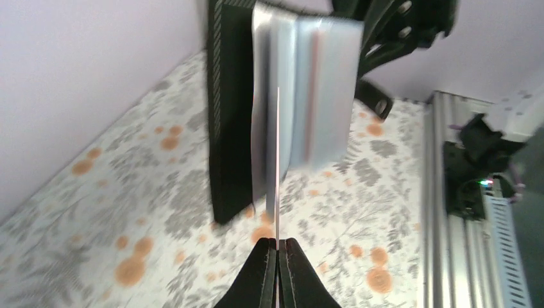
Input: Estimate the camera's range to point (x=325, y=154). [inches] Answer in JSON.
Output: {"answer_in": 7.9}
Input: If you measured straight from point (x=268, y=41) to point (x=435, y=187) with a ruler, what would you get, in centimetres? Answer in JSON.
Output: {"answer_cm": 57.7}
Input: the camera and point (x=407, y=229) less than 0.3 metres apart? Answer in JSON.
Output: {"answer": false}
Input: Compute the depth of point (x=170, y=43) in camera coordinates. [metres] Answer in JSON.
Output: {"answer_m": 0.780}
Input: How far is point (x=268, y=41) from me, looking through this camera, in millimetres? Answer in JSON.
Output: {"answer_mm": 124}
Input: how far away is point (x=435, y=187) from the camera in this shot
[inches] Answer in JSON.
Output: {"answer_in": 22.6}
